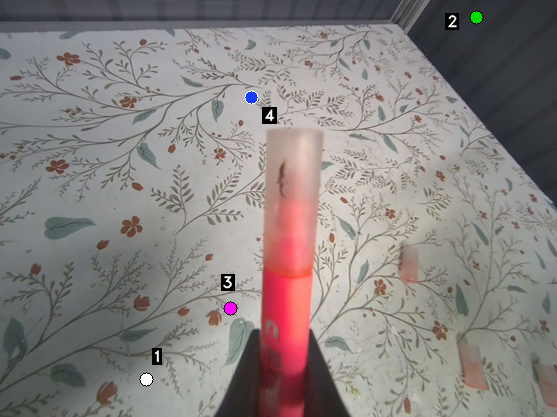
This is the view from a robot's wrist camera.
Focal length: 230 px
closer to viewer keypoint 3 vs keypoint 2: keypoint 3
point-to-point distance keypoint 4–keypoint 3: 23.7 cm
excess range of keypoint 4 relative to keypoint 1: 13.9 cm
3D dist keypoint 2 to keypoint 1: 73.2 cm
